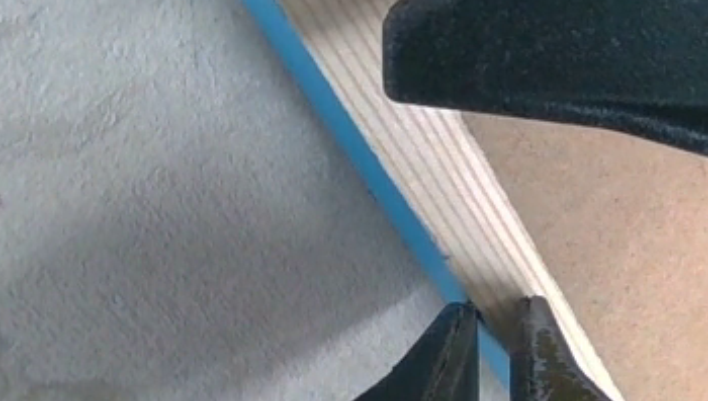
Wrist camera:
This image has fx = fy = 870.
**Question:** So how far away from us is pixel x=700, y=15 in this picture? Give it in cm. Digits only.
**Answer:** 8.8

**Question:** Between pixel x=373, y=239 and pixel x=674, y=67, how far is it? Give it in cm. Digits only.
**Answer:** 7.2

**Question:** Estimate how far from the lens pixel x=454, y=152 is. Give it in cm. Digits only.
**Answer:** 13.3

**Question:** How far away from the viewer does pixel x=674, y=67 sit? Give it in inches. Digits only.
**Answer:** 3.7

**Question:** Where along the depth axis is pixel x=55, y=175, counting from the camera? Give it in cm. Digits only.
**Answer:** 13.2

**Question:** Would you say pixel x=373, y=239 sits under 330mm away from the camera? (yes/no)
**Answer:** yes

